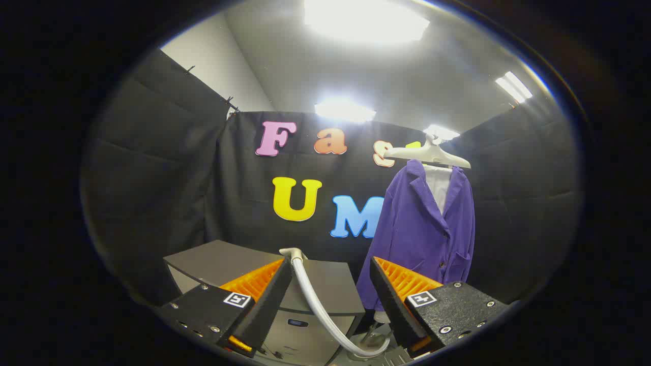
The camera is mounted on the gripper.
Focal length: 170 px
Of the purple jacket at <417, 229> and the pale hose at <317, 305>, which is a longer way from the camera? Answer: The purple jacket.
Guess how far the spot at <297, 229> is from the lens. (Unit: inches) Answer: ~38.0 in.
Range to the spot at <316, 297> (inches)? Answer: ~10.2 in.
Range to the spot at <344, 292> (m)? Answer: ~0.327 m.
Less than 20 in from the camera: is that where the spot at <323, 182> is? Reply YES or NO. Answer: NO.
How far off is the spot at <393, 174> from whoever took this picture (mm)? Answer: ~1104 mm.
